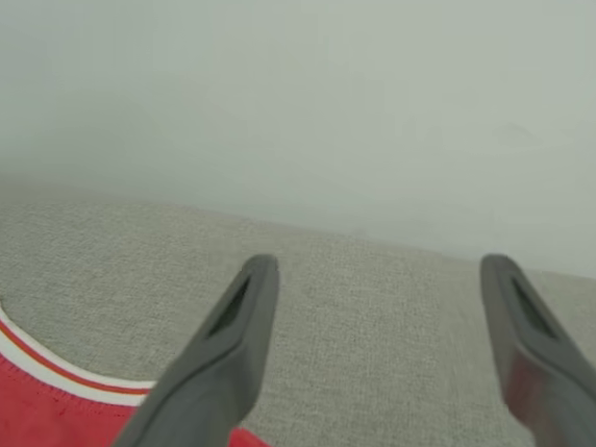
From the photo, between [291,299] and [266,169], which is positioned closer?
[291,299]

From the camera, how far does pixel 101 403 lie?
242mm

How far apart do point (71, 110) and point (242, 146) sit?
19.6 cm

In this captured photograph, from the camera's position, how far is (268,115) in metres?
0.561

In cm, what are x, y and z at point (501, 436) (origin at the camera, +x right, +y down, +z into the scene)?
(10.3, 10.9, 24.2)

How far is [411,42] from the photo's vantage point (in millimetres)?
495

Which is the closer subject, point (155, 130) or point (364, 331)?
point (364, 331)

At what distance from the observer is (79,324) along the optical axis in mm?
290

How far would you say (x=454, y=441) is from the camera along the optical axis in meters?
0.237

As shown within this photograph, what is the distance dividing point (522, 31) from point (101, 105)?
0.453m

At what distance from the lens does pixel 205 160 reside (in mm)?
602

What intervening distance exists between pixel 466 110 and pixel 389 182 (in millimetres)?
115

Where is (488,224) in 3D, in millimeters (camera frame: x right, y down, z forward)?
(220, 0, 564)

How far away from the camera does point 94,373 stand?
10.23 inches

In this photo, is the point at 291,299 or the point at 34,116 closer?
the point at 291,299

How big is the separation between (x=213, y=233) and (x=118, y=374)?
0.158 m

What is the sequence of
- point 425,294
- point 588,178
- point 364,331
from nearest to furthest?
point 364,331, point 425,294, point 588,178

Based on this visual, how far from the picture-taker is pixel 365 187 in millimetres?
577

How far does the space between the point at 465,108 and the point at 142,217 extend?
32.9cm

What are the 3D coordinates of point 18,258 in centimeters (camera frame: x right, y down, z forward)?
(-17.5, 2.3, 34.3)

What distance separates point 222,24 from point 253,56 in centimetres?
4.2

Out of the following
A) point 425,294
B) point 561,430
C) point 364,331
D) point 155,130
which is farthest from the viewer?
point 155,130

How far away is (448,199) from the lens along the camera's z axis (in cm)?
56.1
